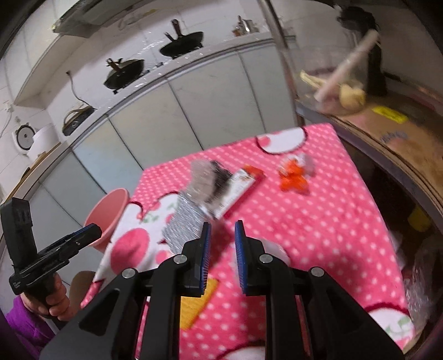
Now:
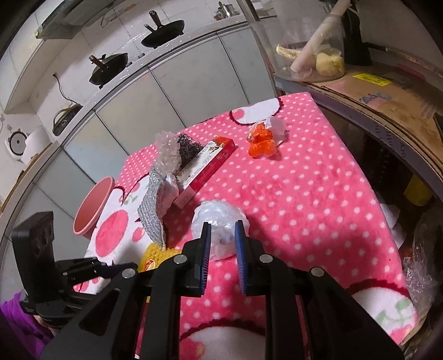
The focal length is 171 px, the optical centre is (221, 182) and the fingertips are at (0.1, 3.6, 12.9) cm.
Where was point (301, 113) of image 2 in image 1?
[326, 148]
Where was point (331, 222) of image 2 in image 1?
[352, 256]
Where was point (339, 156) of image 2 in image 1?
[360, 195]
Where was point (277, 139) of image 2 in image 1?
[306, 175]
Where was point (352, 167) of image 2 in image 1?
[371, 206]
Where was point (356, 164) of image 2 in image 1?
[374, 204]
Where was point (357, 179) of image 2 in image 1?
[375, 218]
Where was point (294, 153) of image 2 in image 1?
[321, 189]
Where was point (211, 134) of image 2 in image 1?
[237, 159]
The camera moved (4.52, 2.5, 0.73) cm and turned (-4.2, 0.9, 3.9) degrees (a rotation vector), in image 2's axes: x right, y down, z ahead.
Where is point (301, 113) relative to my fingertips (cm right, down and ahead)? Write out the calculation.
Same point in image 1: (326, 148)
Lens distortion: too large to triangulate
Depth by eye ≈ 27.1 cm
Right of the camera ≈ 14.6 cm
Down from the camera ≈ -12.6 cm
Offset = (right, down, depth) − fingertips = (14.6, -12.6, 27.1) − (0.1, 3.6, 12.9) = (14.5, -16.2, 14.2) cm
Would the fingertips close on that exact spot? no
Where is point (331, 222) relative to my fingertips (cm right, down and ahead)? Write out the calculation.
Same point in image 1: (352, 256)
Lens distortion: too large to triangulate
Depth by eye ≈ 14.1 cm
Right of the camera ≈ 10.8 cm
Down from the camera ≈ 4.0 cm
Offset = (right, down, depth) − fingertips = (10.8, 4.0, 14.1) − (0.1, 3.6, 12.9) = (10.7, 0.4, 1.2) cm
Would the fingertips close on that exact spot? no
